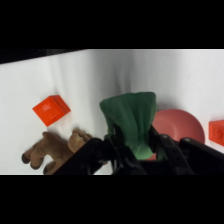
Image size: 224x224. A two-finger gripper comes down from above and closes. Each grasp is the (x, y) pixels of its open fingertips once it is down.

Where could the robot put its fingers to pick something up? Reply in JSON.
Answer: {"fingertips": [[41, 97], [63, 123]]}

